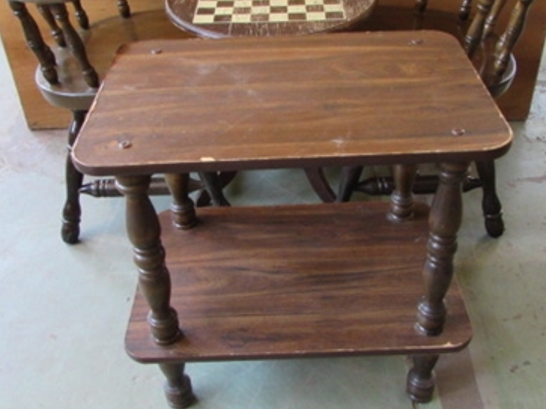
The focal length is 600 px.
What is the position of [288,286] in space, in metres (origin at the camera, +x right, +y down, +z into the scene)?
(0.04, 0.19, 1.42)

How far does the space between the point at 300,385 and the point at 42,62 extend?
41.6 inches

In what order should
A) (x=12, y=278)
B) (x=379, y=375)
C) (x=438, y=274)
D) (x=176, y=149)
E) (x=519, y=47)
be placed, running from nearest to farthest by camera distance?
(x=176, y=149)
(x=438, y=274)
(x=379, y=375)
(x=12, y=278)
(x=519, y=47)

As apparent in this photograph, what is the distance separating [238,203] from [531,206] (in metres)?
0.97

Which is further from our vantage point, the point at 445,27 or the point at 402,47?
the point at 445,27

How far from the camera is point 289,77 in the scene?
118 cm

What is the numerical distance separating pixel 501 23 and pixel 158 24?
120 centimetres

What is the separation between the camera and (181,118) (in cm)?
108

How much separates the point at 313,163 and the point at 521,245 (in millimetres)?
1107

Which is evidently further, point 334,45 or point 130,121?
point 334,45

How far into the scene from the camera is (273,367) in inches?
60.4

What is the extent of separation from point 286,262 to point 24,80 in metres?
1.45

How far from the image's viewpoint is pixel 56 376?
1.53 m

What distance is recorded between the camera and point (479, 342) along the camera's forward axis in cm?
156

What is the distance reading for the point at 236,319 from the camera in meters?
1.35

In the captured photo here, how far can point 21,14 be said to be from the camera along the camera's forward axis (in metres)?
1.42

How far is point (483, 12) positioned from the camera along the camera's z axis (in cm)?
148

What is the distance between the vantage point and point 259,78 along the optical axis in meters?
1.18

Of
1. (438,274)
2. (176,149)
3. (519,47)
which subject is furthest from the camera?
(519,47)

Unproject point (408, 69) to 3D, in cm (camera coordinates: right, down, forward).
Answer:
(27, -27, 119)

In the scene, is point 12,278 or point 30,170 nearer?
point 12,278

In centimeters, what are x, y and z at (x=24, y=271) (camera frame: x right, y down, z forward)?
(-75, 20, 183)

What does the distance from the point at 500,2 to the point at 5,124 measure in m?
1.97
